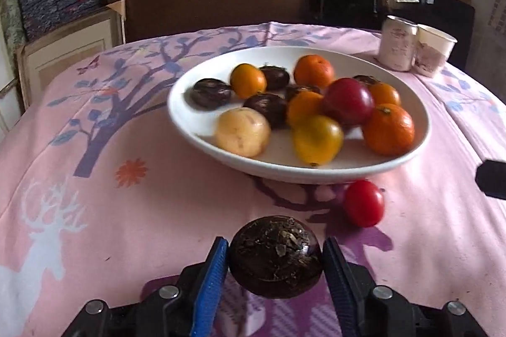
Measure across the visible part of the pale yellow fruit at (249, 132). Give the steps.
Physical size ~ 4.0 cm
Edge pixels: (217, 124), (269, 138)
Size in the image = sqrt((269 - 217)**2 + (138 - 124)**2) = 54 px
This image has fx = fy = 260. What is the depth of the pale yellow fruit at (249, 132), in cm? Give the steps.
Depth = focal length * physical size / size in the image = 260 * 4.0 / 54 = 19.3 cm
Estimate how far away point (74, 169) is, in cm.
19.7
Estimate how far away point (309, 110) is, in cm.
19.6
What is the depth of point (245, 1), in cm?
89.8
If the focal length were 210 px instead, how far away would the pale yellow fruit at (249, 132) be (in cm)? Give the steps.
Depth = focal length * physical size / size in the image = 210 * 4.0 / 54 = 15.6 cm
